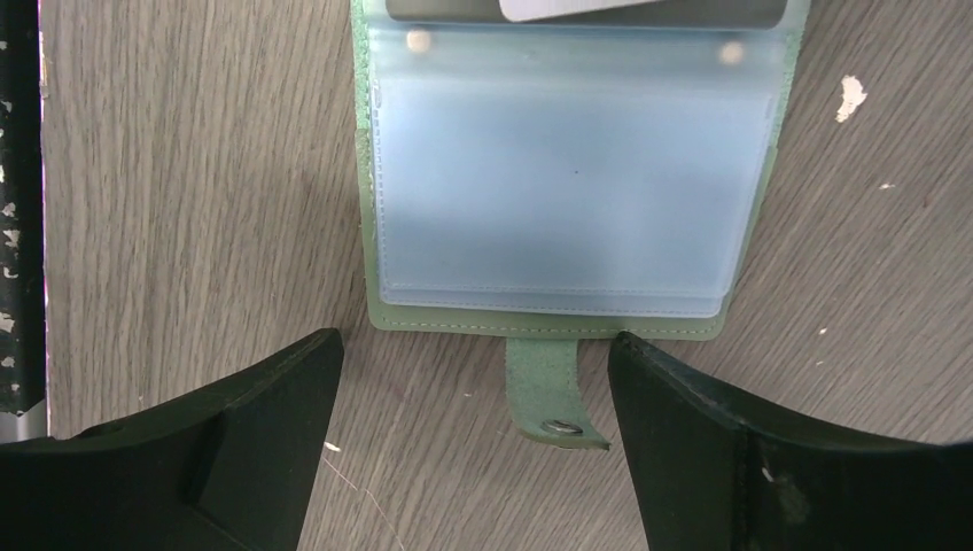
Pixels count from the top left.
would 1.1 cm of forward travel leave the gripper short of the sage-green card holder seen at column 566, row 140
Answer yes or no. -> yes
